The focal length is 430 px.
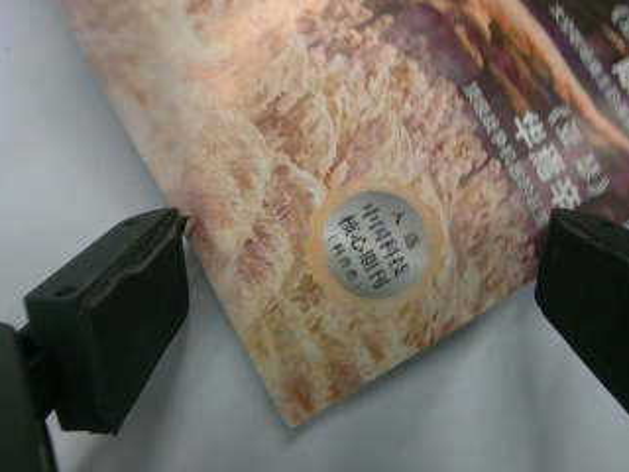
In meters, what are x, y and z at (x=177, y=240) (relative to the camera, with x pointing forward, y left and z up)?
(0.088, 0.028, -0.001)

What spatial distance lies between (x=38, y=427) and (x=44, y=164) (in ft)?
0.264

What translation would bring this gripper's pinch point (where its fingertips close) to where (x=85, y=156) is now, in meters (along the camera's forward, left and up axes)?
(0.000, 0.074, 0.022)

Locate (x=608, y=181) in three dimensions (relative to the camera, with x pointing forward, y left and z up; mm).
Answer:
(104, -75, 14)

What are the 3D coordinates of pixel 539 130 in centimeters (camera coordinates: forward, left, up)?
(10.3, -5.6, 2.6)

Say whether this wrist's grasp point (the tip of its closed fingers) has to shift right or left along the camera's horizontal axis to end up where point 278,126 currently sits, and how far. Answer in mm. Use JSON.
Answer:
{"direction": "left", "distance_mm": 23}

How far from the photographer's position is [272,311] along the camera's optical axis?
9.8 centimetres

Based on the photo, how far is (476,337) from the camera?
0.107 metres

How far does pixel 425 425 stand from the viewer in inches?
3.91

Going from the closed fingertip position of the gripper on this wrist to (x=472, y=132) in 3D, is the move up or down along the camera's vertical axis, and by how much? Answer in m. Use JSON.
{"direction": "up", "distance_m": 0.025}

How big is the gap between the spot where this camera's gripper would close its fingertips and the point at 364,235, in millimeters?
21

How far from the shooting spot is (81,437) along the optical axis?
0.091 meters

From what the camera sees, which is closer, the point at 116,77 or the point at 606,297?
the point at 606,297

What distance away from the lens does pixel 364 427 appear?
0.098 meters

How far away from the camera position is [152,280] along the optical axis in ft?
0.257

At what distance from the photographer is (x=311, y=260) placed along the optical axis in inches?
3.60

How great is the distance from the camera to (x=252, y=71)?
0.304 feet

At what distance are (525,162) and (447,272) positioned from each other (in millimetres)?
34

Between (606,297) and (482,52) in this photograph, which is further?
(482,52)

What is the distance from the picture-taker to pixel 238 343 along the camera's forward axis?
101mm

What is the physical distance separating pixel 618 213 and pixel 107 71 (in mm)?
132

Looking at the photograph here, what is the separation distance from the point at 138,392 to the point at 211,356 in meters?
0.025

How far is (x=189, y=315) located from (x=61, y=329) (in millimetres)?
41

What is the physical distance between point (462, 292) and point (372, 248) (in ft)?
0.084

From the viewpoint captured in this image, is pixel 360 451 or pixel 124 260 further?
pixel 360 451
